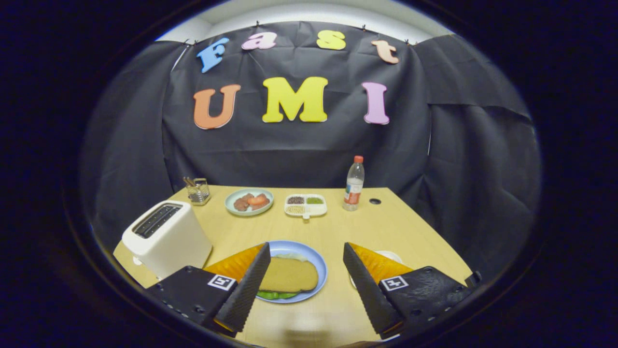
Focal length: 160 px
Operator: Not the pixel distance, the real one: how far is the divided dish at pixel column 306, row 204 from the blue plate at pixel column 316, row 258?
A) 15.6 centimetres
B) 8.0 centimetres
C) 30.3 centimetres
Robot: C
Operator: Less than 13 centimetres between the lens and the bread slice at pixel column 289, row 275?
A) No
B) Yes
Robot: A
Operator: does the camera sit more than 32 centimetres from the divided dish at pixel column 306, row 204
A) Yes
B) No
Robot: A
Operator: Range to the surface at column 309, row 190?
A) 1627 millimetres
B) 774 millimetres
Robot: B
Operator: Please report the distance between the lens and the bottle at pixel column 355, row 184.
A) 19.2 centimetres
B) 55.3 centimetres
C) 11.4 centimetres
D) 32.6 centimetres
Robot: B
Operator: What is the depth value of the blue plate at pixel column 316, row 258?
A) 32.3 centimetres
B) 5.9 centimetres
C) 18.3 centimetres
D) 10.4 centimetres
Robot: A
